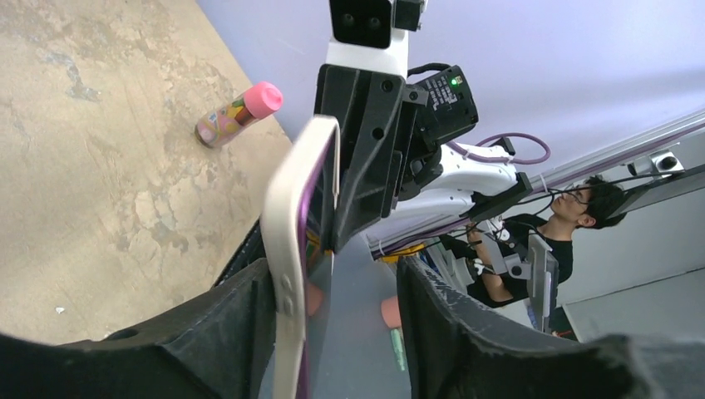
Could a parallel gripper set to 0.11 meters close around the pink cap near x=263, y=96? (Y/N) Y
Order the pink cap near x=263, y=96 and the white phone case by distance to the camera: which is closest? the white phone case
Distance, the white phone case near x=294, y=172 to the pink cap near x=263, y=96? 0.382 meters
